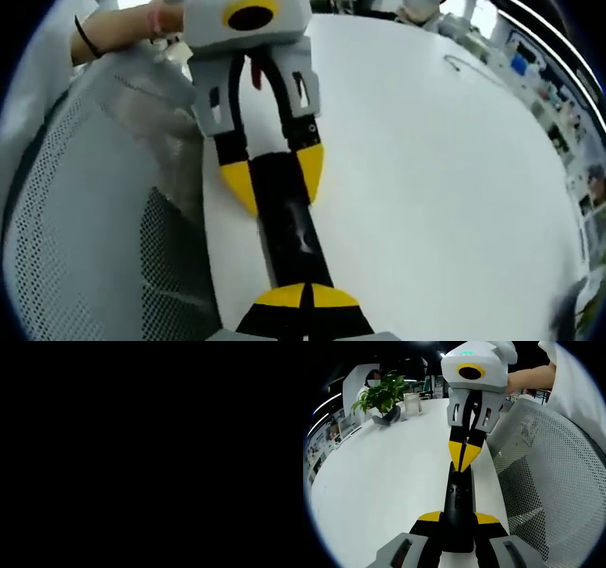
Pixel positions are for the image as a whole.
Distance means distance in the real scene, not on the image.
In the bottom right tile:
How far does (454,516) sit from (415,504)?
7.1 cm

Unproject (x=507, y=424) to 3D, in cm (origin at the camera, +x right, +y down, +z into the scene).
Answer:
(12.2, -9.9, 22.3)

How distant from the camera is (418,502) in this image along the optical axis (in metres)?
0.137

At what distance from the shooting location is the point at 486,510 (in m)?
0.131

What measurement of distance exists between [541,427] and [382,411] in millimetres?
686

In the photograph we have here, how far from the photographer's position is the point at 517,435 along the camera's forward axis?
0.675ft

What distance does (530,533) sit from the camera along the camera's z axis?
0.107 meters

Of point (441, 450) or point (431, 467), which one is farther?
point (441, 450)

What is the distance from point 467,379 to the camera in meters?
0.088

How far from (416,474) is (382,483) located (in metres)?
0.080

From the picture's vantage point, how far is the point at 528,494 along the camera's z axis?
15.3 cm

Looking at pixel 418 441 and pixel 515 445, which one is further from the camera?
pixel 418 441

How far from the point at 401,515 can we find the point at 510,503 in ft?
0.696

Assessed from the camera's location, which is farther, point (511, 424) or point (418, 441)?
point (418, 441)

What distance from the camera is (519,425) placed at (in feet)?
0.645

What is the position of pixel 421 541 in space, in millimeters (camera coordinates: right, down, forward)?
(-28, 56, 52)

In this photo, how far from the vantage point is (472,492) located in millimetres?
155
